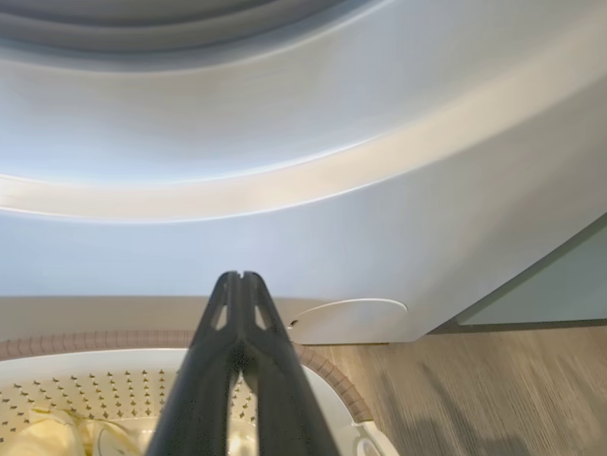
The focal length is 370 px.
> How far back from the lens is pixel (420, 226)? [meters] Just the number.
0.222
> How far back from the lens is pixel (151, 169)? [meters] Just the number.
0.171
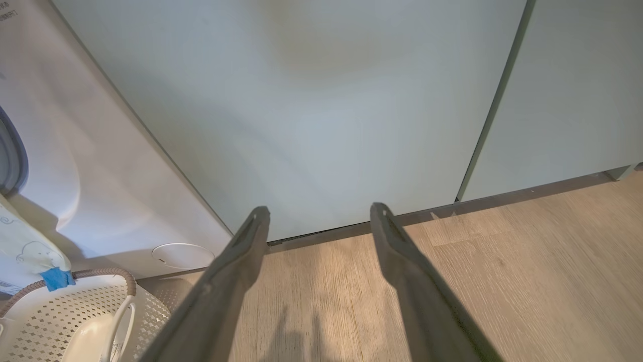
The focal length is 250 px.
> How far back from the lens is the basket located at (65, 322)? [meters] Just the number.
0.462
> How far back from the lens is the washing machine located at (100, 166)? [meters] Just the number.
0.291
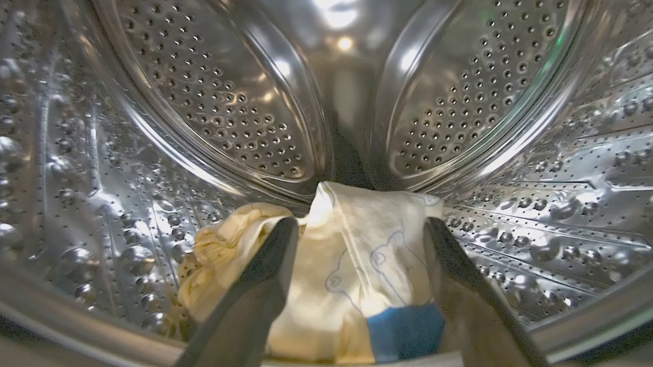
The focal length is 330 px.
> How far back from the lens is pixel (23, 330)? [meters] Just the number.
0.145
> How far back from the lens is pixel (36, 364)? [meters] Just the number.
0.140
